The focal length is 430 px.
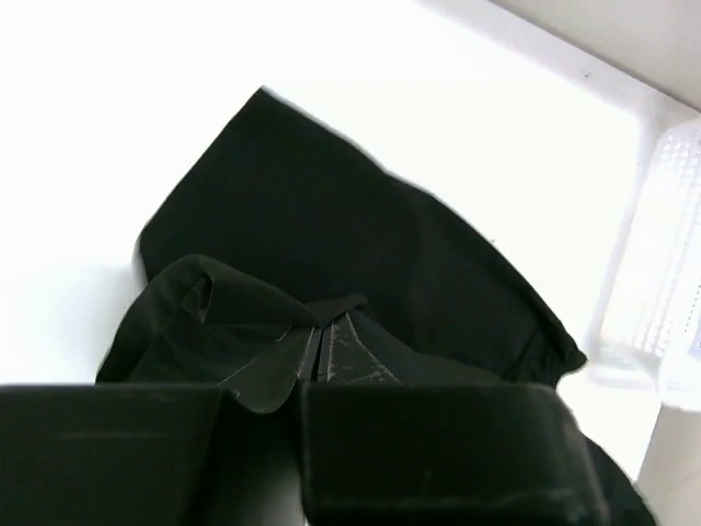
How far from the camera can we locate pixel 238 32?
329 mm

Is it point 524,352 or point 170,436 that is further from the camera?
point 524,352

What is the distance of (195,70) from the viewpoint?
12.76 inches

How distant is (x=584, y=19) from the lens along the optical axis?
397 mm

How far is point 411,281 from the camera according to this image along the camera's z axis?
42.2 centimetres

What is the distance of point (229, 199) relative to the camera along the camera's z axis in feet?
1.155

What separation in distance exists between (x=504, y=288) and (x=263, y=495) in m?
0.458

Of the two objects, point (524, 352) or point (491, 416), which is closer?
point (491, 416)

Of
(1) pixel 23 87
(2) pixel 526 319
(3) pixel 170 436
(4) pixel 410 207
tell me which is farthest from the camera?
(2) pixel 526 319

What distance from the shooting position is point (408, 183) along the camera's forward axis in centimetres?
40.7

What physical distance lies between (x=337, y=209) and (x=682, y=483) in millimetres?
697

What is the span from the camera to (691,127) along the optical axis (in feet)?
1.586

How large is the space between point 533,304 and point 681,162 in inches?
9.21

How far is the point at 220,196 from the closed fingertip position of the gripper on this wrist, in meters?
0.233

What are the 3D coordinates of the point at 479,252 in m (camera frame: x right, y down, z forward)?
(0.145, -0.015, 0.454)

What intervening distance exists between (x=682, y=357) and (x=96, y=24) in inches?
24.47

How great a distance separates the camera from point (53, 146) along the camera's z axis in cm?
30.3

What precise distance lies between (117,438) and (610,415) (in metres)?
0.710

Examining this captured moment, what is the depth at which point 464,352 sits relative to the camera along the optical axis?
1.517 feet

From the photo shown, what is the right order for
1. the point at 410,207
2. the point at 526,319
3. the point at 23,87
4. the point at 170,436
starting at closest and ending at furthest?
the point at 170,436 < the point at 23,87 < the point at 410,207 < the point at 526,319

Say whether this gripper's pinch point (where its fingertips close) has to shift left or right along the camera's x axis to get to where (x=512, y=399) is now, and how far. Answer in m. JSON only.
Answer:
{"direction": "right", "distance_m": 0.019}

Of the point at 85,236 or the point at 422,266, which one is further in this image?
the point at 422,266

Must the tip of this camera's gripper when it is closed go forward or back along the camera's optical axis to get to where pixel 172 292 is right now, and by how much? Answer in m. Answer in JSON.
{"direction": "forward", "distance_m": 0.174}

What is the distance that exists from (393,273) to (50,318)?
11.30 inches

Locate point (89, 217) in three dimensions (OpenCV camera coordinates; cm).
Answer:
(-18.9, -3.7, 31.9)

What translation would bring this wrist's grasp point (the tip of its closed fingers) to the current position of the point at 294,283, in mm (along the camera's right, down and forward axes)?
(-37, -3, 232)

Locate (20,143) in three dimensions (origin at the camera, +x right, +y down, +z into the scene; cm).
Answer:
(-22.4, -8.6, 29.6)
